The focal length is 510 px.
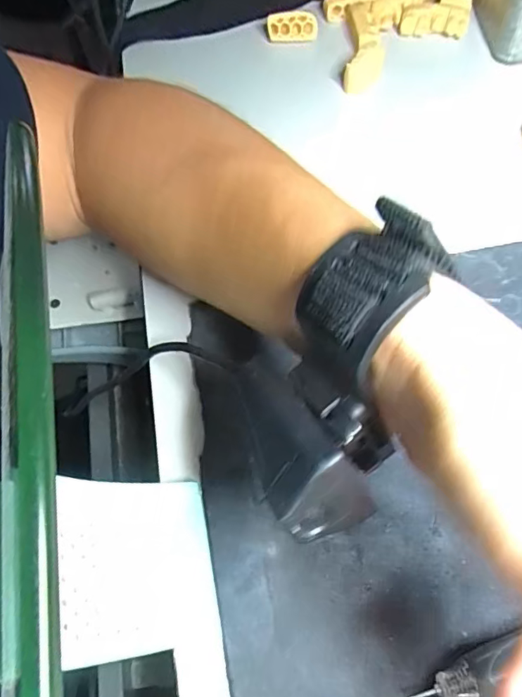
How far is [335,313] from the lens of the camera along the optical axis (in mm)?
142

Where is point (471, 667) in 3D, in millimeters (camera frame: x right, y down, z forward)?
(89, 134, 187)

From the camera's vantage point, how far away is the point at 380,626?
0.212m

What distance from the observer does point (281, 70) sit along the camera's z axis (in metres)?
0.424

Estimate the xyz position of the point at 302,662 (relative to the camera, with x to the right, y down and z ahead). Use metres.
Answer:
(0.019, 0.143, 0.207)

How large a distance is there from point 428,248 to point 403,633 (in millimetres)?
173

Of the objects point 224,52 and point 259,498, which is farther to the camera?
point 224,52

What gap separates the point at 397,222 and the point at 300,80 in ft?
1.070

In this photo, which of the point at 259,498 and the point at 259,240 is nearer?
the point at 259,240

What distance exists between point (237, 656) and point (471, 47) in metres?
0.430

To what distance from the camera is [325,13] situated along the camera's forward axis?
42.6 centimetres

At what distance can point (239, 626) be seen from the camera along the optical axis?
0.711ft

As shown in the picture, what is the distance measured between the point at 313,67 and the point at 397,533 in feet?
1.089

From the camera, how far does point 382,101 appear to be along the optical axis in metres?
0.446

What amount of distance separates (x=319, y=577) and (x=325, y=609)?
0.015m

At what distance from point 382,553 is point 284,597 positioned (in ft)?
0.170

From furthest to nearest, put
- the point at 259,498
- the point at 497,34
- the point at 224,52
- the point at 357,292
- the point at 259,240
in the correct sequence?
the point at 224,52
the point at 497,34
the point at 259,498
the point at 259,240
the point at 357,292

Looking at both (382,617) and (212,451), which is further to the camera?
(212,451)

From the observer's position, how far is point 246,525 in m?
0.240

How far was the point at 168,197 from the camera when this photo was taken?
223mm

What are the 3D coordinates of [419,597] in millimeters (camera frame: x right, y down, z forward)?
(75, 118, 217)

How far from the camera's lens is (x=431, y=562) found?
225 mm

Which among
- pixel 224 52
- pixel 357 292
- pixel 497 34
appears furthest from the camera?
pixel 224 52
